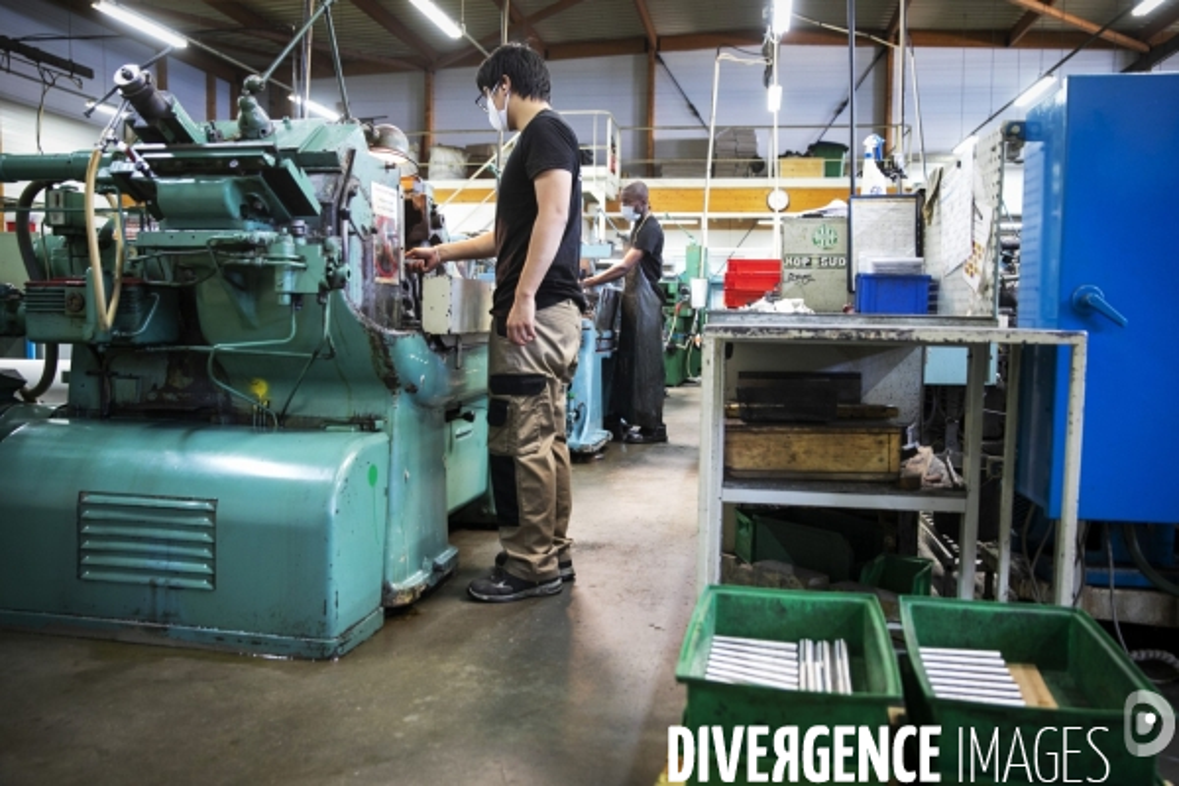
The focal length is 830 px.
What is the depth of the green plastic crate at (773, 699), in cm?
115.2
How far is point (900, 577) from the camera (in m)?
2.146
